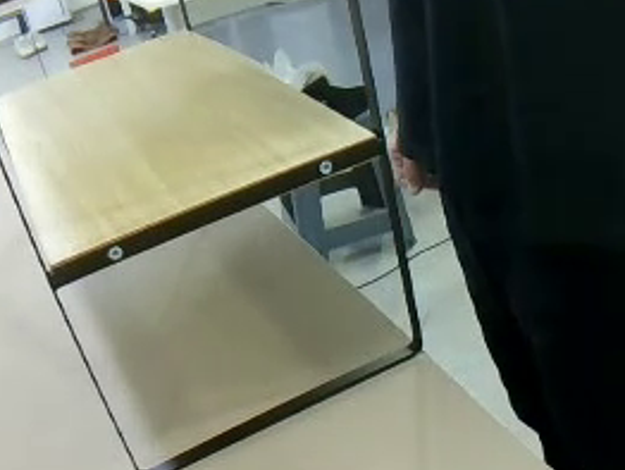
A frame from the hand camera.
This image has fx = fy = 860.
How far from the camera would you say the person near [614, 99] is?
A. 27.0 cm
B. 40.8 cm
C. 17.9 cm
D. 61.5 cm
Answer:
D
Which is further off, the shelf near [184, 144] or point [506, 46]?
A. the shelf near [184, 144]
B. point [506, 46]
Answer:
B
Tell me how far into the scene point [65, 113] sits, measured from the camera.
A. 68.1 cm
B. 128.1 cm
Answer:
A
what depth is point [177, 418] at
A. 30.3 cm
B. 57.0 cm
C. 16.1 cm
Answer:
B
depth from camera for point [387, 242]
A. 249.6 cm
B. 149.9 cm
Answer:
A
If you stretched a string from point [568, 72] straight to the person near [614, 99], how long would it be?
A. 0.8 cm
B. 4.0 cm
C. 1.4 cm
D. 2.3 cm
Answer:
B
